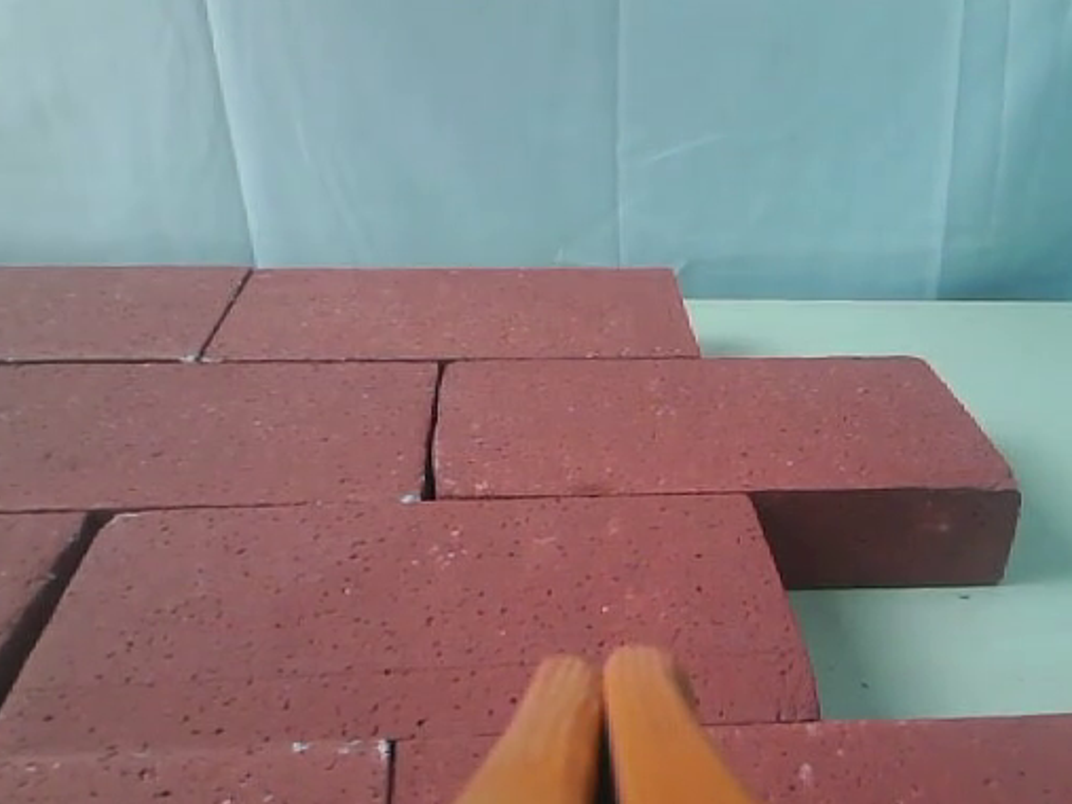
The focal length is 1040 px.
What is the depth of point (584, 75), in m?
0.641
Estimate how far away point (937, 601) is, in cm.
42.8
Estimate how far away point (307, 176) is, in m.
0.668
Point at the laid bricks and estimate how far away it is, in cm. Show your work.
Position in the image: (445, 608)
Opposite edges: (42, 636), (787, 602)
Apparent size = √((787 - 42)² + (636 - 602)²) = 746 px
Physical size ≈ 23.4 cm
Distance = focal length · physical size / apparent size = 1040 · 23.4 / 746 = 32.6 cm
